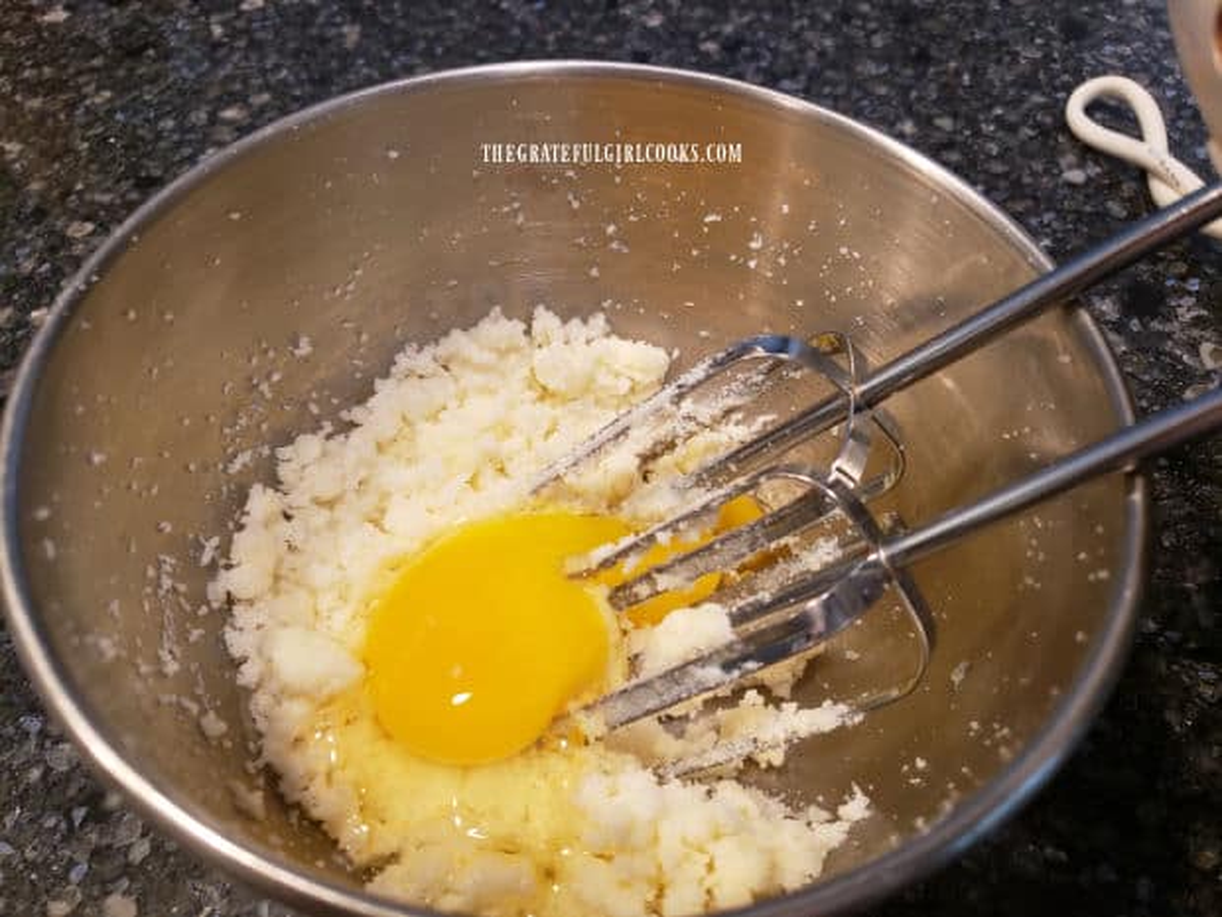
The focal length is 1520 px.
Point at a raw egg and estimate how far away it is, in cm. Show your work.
Location: (503, 632)
Endpoints: (377, 710), (744, 497)
Span in pixels = √((744 − 377)² + (710 − 497)²) = 424 px
Physical span ≈ 6.2 cm
Depth = focal length × physical span / span in pixels = 1520 × 6.2 / 424 = 22.2 cm
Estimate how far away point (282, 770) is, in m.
0.21
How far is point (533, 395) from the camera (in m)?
0.25
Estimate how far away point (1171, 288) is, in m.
0.26
